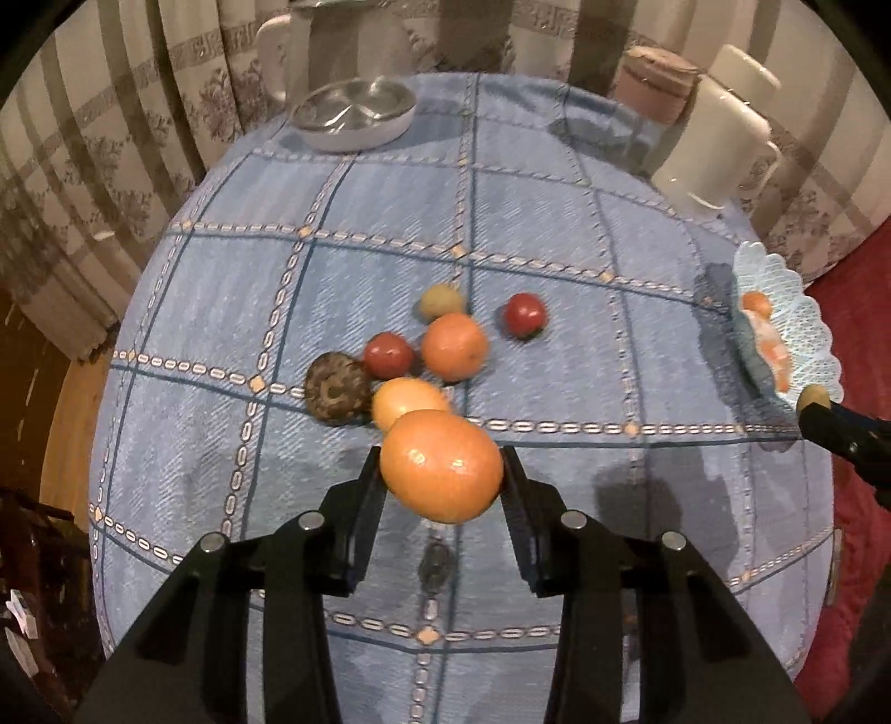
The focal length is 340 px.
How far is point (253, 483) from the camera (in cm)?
17.9
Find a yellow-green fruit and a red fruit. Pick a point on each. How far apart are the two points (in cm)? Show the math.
Yellow-green fruit: pixel (440, 300), depth ≈ 21.6 cm
Red fruit: pixel (524, 312), depth ≈ 21.5 cm
Offset in the image plane ≈ 5.4 cm
Depth offset = 21.6 − 21.5 = 0.1 cm
Straight-line distance = √(offset in the image plane² + depth offset²) = √(5.4² + 0.1²) = 5.4 cm
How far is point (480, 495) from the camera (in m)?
0.098
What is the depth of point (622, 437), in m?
0.205
